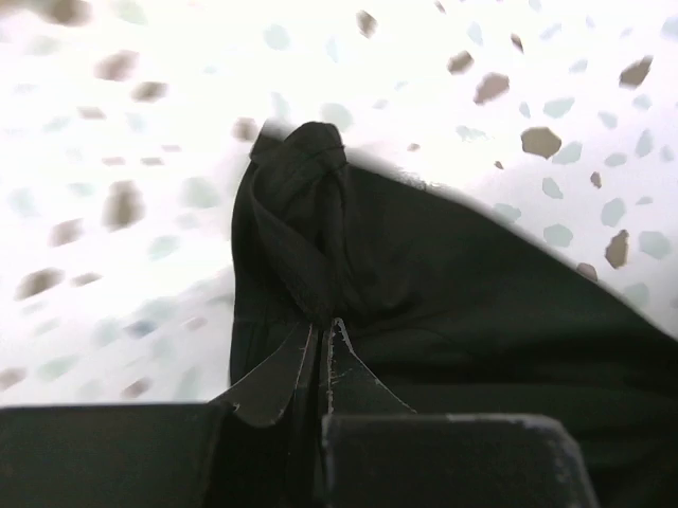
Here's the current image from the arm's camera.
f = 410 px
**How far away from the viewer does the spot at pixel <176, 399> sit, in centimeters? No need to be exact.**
21 cm from the camera.

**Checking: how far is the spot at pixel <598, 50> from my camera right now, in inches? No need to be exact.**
It's roughly 8 in from the lens.

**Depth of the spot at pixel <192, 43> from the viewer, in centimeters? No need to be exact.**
It's roughly 21 cm from the lens.

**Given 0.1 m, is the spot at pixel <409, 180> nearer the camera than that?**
No.

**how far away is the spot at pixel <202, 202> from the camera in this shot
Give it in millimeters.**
I'd estimate 211 mm.

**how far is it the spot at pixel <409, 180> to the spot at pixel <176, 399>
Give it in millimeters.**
About 166 mm, straight-line.

